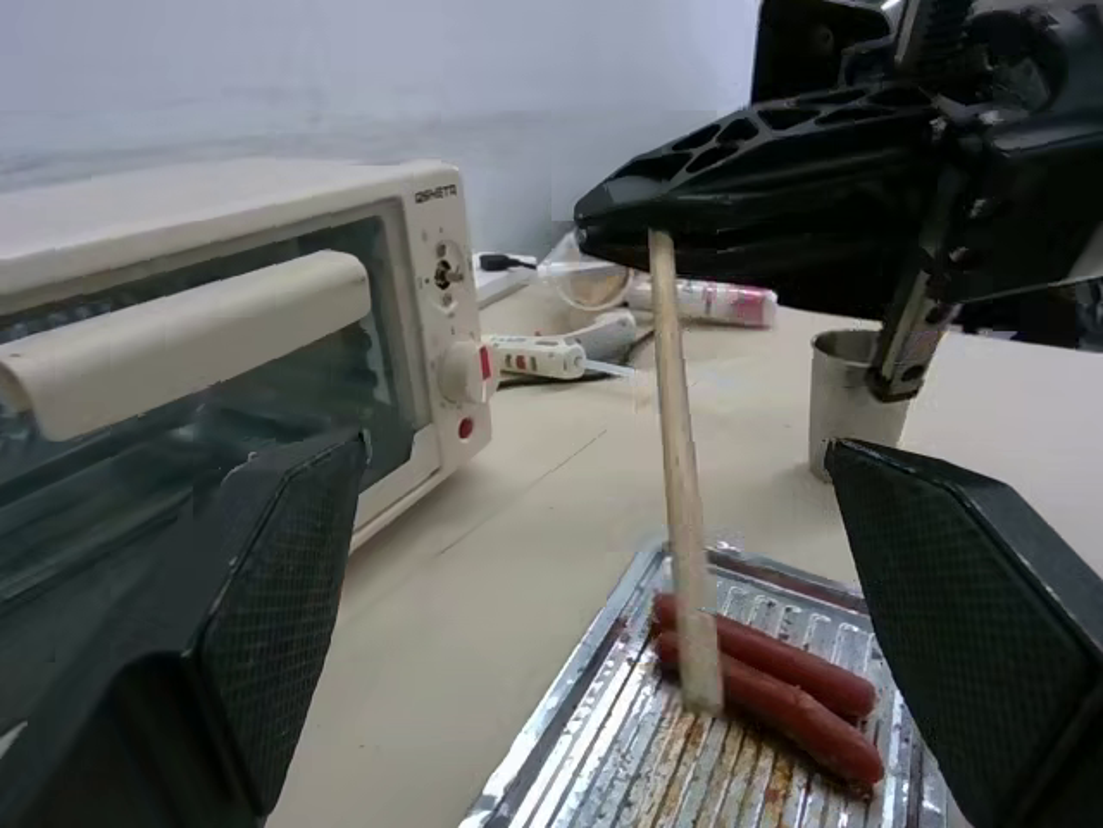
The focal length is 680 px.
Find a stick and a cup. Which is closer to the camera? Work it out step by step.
Stick: pixel (698, 656), depth: about 10.3 cm
Cup: pixel (845, 409), depth: about 38.3 cm
Comparison: 10.3 < 38.3
Answer: stick
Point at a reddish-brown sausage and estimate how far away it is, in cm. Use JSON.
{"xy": [840, 690], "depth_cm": 25.3}
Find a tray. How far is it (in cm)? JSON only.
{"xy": [610, 751], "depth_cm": 24.7}
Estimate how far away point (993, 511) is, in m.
0.071
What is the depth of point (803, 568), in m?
0.334
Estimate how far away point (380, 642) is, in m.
0.313
